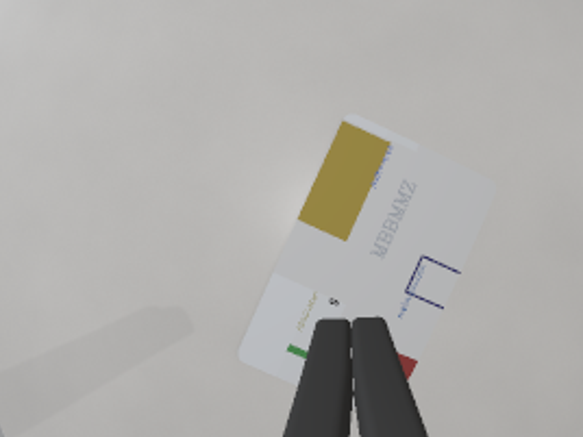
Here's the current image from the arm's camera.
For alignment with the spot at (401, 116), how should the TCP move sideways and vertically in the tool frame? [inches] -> Right: 0.7 inches, then up: 1.3 inches
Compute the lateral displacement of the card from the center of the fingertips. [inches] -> Right: 0.3 inches
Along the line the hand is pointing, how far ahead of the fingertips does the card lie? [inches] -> Approximately 2.1 inches
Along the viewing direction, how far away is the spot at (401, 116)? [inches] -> Approximately 6.2 inches
